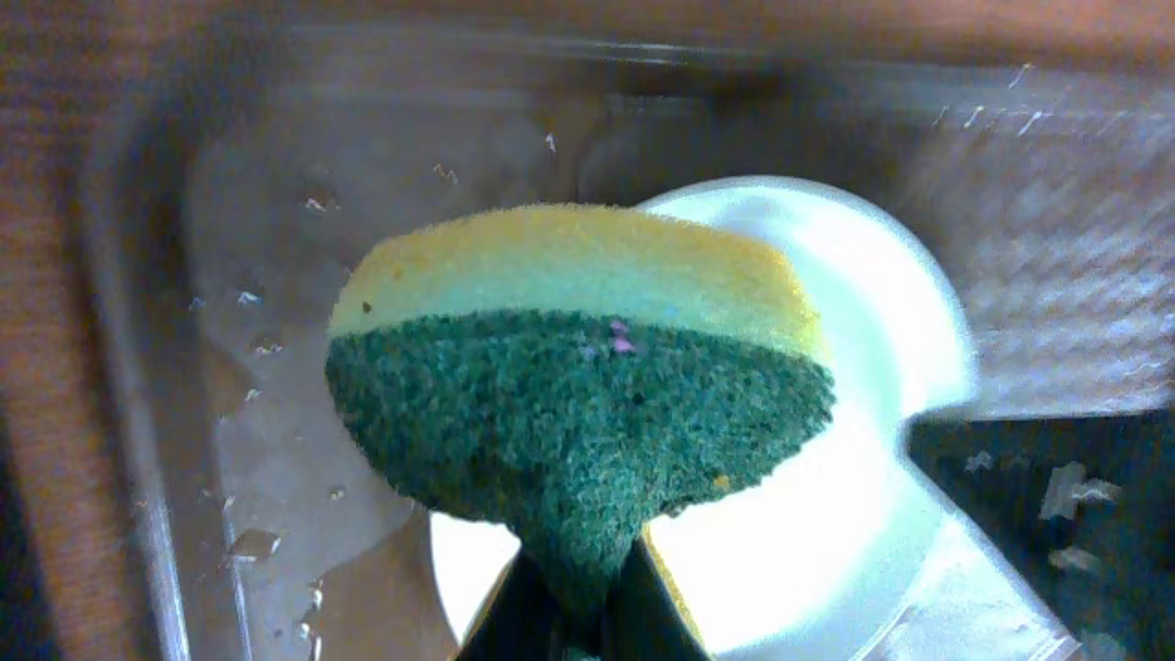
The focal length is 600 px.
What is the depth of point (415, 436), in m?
0.071
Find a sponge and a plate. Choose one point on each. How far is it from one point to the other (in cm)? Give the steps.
Sponge: at (581, 377), depth ~ 6.7 cm
Plate: at (794, 557), depth ~ 22.7 cm
Gap across the image ~ 11.3 cm
Depth gap = 22.7 - 6.7 = 16.0 cm
Total distance = sqrt(gap across the image**2 + depth gap**2) = sqrt(11.3**2 + 16.0**2) = 19.6 cm
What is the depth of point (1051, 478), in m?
0.179
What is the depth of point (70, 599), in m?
0.156
